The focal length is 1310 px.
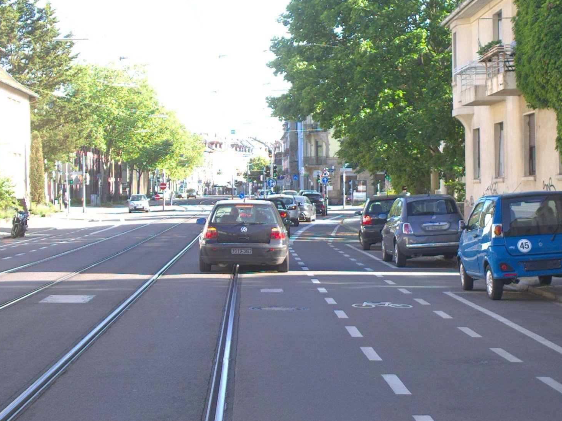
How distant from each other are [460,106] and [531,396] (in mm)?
34438

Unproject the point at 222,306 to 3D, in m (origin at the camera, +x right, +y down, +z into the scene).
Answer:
(-0.79, 1.28, 17.59)

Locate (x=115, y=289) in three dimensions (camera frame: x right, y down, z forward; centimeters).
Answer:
(-258, 122, 2042)

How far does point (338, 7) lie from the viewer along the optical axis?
45.8 m

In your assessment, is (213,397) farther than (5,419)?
Yes

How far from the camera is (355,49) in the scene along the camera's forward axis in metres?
45.6

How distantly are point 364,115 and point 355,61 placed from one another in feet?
6.17

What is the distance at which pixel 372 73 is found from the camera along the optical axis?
44015 mm

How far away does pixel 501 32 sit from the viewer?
122 ft

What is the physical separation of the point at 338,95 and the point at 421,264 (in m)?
17.1

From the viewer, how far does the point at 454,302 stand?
18.6 m

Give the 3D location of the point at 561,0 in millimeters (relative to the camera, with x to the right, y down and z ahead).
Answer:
(5697, -4244, 26755)

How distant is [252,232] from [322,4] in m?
24.5

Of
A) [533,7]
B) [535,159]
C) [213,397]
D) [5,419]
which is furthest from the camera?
[535,159]

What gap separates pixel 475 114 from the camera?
40359 millimetres

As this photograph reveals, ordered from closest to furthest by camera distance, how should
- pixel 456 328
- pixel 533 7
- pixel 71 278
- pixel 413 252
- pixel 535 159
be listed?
pixel 456 328
pixel 71 278
pixel 413 252
pixel 533 7
pixel 535 159

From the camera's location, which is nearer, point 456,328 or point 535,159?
point 456,328

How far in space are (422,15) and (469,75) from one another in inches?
285

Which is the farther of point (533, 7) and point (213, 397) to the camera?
point (533, 7)

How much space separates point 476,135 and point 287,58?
8956 mm

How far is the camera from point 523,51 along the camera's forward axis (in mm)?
30942

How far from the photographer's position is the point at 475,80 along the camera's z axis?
132 ft

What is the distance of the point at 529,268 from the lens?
732 inches
